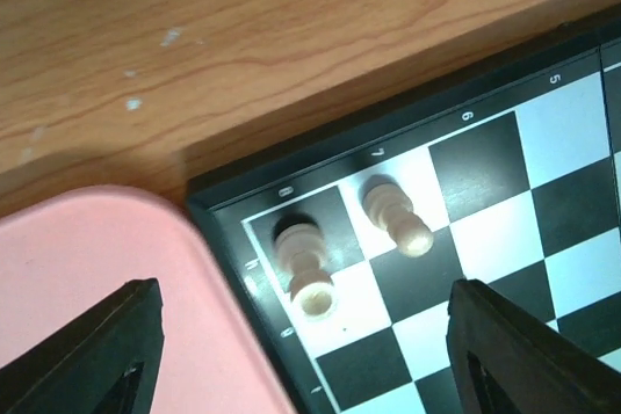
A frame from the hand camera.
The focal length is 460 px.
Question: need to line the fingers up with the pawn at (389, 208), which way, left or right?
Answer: right

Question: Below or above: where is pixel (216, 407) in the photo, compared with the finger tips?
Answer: below

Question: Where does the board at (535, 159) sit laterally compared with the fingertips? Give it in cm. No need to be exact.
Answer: 8 to the right

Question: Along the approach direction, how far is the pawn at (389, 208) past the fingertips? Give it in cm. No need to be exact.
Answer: 5

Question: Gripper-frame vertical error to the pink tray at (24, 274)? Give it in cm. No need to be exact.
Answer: 3 down

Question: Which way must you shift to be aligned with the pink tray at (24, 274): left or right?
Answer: left

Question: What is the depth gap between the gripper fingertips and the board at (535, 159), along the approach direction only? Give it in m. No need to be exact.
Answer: 0.07

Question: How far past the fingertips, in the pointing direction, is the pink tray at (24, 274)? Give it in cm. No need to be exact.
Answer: 5

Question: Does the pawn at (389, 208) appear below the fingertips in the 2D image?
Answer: no

